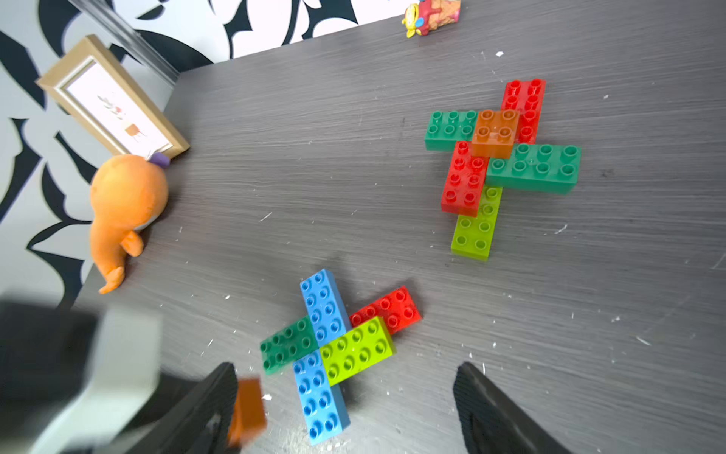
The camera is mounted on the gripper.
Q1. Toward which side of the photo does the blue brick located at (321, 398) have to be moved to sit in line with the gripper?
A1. Right.

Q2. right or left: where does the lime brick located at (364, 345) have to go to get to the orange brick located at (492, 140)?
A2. Right.

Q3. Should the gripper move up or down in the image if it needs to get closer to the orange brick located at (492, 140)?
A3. Up.

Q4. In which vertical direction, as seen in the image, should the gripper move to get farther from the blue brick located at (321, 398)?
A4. Up.

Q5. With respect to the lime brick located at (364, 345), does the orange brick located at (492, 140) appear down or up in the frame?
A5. Up.

